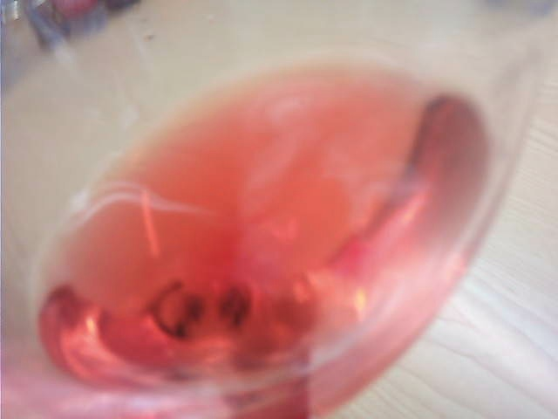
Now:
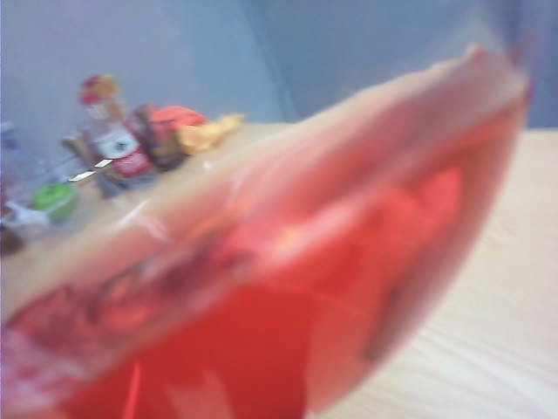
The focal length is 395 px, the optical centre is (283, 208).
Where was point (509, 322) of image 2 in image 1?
out of view
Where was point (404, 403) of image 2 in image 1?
[434, 397]
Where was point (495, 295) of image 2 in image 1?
out of view
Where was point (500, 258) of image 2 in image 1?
out of view
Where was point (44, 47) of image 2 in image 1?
out of view
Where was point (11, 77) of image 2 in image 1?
out of view
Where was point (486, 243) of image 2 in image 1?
out of view
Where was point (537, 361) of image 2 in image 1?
out of view
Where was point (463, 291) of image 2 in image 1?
[535, 231]
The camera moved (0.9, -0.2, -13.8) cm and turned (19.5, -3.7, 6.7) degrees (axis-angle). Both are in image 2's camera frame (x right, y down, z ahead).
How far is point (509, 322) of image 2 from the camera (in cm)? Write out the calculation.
Match in image 1: out of view, so can't triangulate
Depth ~ 30.0 cm
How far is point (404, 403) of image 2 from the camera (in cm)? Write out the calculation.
Match in image 1: (434, 397)
Lens distortion: small
Corrected for the turn = (434, 397) rotated by (-19.5, 3.7, -6.7) degrees = (548, 585)
Disparity in y = 585 - 403 = 182 px
Pixels from centre = 585 - 208 = 377 px
Depth = (focal length * move down - pixels from centre * move ahead) / disparity = (395 * (-0.2) - 377 * (-13.8)) / 182 = (-79 - (-5202.6)) / 182 = 5123.6 / 182 = 28.2 cm
